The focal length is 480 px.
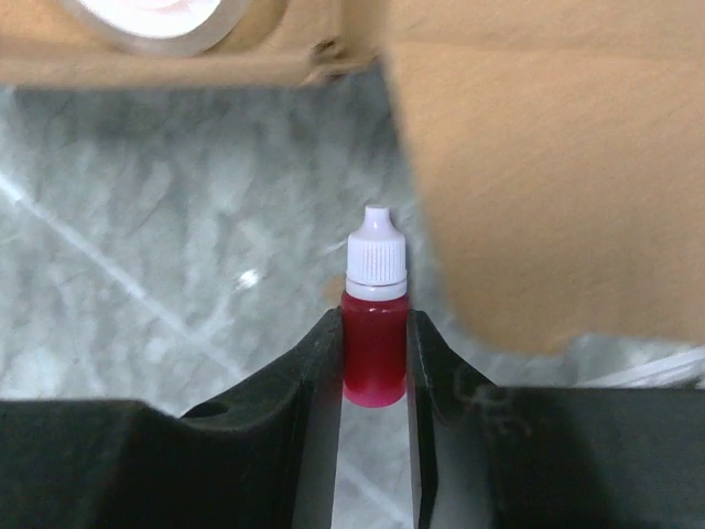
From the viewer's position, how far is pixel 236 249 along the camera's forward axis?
0.481ft

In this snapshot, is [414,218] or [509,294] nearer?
[509,294]

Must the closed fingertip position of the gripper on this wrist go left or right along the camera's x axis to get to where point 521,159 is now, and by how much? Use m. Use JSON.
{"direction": "right", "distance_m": 0.018}

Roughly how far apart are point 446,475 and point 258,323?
0.111 meters

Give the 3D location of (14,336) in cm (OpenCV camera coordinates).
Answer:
(-10.7, 2.3, 16.2)

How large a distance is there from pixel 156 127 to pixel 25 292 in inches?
2.74

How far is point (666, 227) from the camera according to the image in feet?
0.216

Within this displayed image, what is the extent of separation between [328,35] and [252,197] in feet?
0.160

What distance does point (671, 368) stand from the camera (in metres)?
0.150

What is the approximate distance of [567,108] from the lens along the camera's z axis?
0.070 meters

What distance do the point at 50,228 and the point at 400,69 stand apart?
12.3 cm

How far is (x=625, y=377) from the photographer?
15.4cm

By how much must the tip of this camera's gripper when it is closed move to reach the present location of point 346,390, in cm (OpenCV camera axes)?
(-1.0, 1.9, -0.8)

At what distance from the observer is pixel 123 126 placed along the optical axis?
0.445 feet

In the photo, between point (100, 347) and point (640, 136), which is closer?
point (640, 136)

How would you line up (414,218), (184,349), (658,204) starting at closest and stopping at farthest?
(658,204)
(414,218)
(184,349)

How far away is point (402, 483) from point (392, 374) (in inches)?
2.47

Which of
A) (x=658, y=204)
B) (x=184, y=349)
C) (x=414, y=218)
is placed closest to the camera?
(x=658, y=204)

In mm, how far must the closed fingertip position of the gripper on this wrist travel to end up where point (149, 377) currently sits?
79

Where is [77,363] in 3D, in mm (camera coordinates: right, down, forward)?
(-90, 32, 165)

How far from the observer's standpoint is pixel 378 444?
0.558ft

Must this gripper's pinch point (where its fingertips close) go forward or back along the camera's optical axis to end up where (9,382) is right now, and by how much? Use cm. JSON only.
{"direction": "forward", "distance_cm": 2.0}

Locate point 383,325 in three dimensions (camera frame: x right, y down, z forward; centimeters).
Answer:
(0.9, 1.7, 13.3)

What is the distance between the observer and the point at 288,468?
0.075 metres

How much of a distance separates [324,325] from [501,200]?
0.073m

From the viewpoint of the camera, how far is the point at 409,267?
0.145 m
